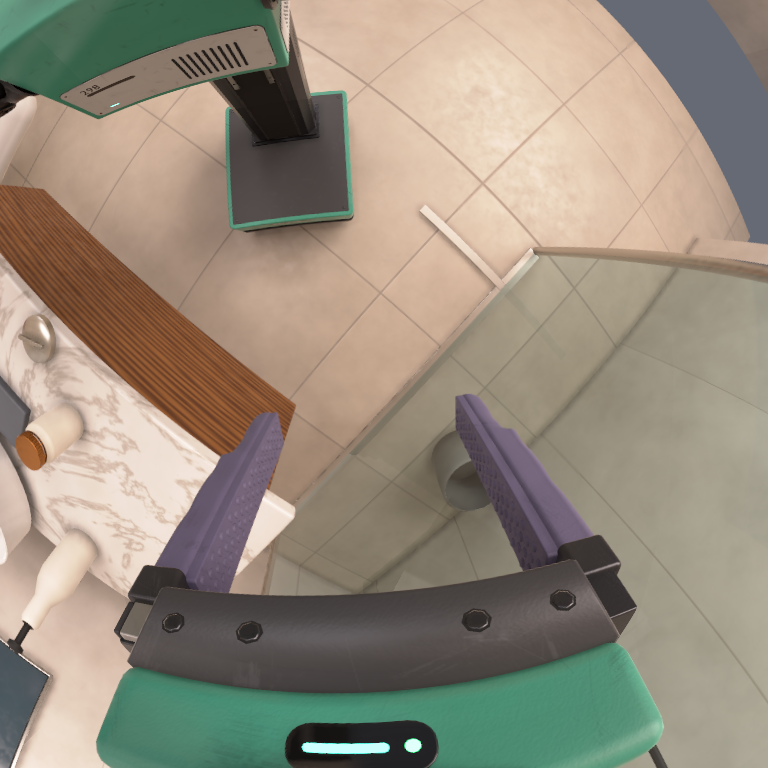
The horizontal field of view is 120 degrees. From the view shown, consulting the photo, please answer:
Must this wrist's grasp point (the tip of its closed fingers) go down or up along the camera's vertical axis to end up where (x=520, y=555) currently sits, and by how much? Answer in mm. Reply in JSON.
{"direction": "down", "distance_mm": 30}

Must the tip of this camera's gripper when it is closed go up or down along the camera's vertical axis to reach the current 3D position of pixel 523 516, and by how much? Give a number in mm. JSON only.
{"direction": "down", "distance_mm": 18}

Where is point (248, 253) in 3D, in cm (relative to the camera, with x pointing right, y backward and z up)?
(-51.3, -126.9, 49.4)

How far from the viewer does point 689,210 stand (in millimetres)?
1319

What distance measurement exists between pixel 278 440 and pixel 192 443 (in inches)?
19.33

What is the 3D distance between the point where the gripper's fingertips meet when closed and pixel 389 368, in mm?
1308

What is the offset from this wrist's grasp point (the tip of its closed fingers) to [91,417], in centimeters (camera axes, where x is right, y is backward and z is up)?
(-51.5, -34.4, -4.3)

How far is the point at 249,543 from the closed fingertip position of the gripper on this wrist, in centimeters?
59.2

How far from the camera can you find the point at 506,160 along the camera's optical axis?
4.012 feet

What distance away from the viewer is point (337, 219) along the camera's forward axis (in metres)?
1.166

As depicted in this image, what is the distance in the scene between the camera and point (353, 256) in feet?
4.308

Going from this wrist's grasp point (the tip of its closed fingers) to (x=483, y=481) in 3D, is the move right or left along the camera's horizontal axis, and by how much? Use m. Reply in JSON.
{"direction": "right", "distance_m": 0.043}

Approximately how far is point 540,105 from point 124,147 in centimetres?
175.6

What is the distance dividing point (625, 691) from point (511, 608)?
2.4 cm

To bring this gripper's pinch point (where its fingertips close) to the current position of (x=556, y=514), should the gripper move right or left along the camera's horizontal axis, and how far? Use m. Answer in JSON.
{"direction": "right", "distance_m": 0.051}

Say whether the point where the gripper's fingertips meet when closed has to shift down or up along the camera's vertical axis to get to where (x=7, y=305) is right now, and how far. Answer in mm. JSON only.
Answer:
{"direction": "up", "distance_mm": 165}

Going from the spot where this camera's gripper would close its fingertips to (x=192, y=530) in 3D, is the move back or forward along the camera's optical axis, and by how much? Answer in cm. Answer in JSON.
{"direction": "back", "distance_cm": 8.1}

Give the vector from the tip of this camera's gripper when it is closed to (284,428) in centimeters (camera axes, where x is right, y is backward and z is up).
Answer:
(-26.3, -80.2, -10.4)

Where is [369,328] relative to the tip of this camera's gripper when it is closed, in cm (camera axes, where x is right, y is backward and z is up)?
(-4.9, -124.4, 23.1)

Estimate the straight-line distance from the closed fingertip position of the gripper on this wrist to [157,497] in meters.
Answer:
0.613
